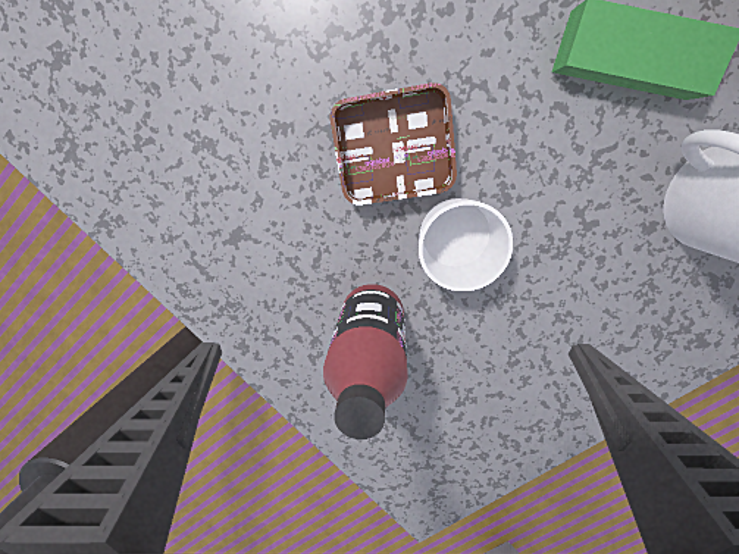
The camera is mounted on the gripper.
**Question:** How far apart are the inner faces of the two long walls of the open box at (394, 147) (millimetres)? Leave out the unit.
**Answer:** 74

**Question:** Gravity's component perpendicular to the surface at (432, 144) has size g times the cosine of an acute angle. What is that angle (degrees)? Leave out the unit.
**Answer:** 0

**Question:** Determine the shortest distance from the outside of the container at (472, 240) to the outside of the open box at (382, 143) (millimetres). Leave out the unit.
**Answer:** 8

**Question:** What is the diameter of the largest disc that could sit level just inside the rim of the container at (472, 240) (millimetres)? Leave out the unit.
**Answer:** 65

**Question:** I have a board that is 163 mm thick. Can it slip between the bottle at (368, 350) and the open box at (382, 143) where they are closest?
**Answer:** no

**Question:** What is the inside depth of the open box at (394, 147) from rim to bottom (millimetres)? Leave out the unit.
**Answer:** 23

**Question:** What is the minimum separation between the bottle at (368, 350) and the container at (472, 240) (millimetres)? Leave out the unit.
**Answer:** 41

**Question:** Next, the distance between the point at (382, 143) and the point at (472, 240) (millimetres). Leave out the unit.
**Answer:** 113

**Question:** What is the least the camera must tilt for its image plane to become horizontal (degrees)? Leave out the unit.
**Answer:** 18

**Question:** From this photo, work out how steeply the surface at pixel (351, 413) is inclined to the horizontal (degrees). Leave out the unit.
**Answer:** 0

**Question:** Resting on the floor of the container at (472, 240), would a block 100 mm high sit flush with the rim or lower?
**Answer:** no

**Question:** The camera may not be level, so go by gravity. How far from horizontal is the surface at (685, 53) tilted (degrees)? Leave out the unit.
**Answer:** 0

